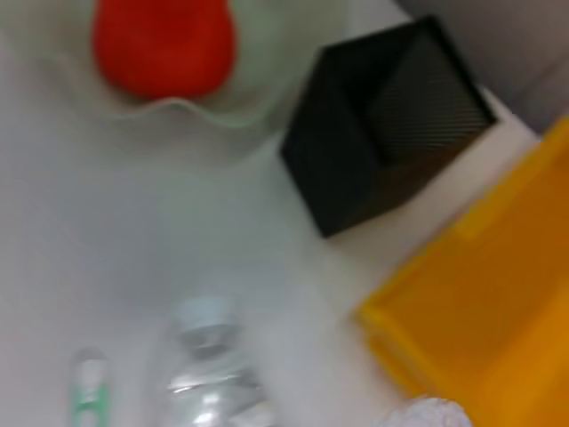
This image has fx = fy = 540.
Looking at this photo, is the point at (91, 219) farther from the camera than the point at (296, 20)? True or false?

False

Need depth of the point at (350, 358) from the camera. (Unit: cm) Reply in plain English.

It's about 33.0 cm away.

how far behind the point at (136, 311), depth-wise, is the point at (516, 153)? (Unit: cm) Reply in plain English.

Looks like 10.0 cm.

Of the point at (28, 302) and the point at (294, 53), which is a longer way from the camera? Reply in plain English.

Probably the point at (294, 53).

